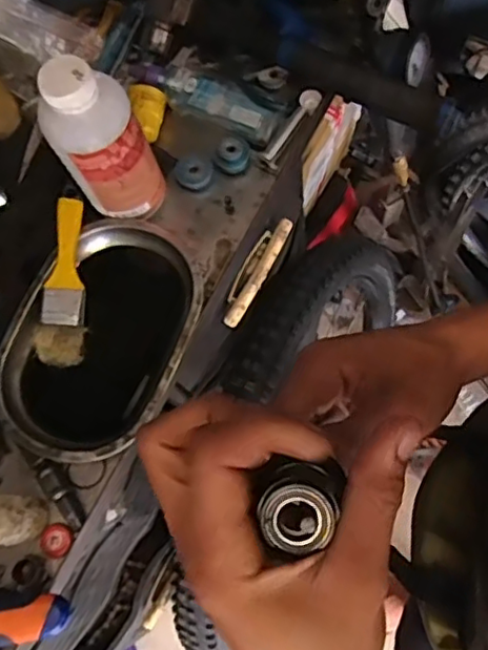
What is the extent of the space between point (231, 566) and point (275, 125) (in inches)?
19.81

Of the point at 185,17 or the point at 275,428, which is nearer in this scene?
the point at 275,428

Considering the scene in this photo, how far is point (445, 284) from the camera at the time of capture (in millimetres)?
1391

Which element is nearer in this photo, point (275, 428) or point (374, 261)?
point (275, 428)

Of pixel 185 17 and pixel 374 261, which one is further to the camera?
pixel 374 261

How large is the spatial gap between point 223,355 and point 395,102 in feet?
1.22

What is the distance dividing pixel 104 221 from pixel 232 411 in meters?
0.40

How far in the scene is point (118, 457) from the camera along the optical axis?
579 mm

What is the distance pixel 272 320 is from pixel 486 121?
62.5 cm

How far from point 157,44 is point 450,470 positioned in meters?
0.52

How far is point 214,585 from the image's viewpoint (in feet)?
0.75

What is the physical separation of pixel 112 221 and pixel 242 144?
0.15m

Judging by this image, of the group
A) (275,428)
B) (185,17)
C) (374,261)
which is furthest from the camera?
(374,261)

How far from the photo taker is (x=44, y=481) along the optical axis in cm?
57.0

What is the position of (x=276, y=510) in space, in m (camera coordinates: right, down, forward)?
(0.013, 0.067, 0.239)

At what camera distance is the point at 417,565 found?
0.52m

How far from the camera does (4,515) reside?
0.51m

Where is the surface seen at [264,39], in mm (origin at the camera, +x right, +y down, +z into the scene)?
(23, -293, 652)

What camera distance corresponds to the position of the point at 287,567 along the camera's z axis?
0.769 ft

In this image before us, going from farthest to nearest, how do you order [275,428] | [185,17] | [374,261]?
[374,261]
[185,17]
[275,428]

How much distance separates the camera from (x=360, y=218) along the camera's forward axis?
1115mm

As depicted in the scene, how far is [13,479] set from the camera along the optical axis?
23.40 inches

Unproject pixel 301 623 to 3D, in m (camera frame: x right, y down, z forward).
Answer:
(0.021, 0.104, 0.230)
